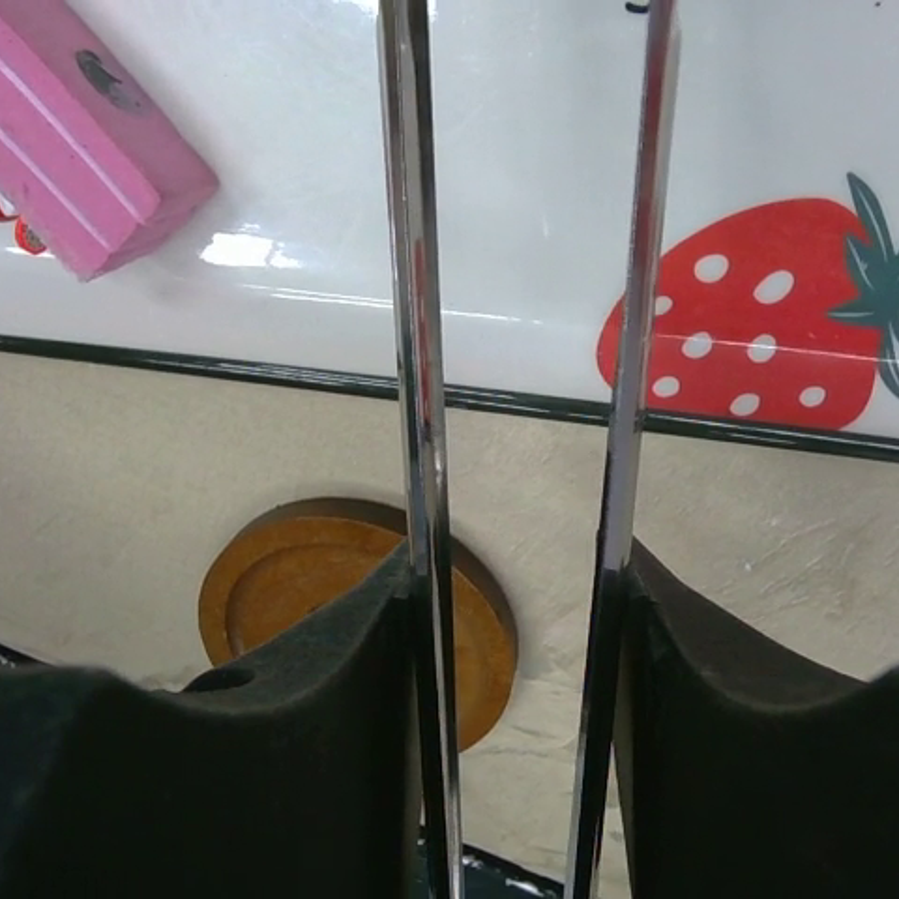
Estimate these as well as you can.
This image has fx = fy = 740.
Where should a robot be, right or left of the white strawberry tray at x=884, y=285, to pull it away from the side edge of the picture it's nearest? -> Left.
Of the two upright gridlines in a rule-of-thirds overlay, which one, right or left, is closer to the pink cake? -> Left.
